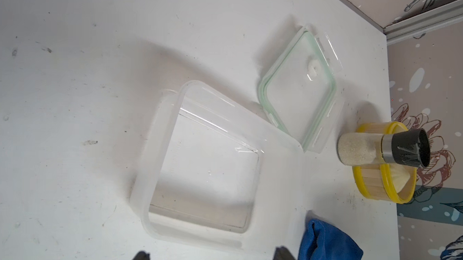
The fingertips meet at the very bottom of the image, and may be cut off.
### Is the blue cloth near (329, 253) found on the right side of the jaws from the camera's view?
yep

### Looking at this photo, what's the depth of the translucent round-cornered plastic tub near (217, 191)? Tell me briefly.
302 mm.

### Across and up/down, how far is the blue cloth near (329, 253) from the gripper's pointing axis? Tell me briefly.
Move 207 mm right and 269 mm down.

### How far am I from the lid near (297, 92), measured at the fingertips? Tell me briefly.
376 mm in a straight line.

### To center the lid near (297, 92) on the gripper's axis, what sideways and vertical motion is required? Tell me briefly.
The gripper should go 160 mm right and 46 mm down.

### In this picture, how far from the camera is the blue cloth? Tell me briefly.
395 mm or so.

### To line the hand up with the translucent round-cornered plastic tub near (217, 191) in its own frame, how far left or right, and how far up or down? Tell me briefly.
Move the gripper 11 mm right and 117 mm down.

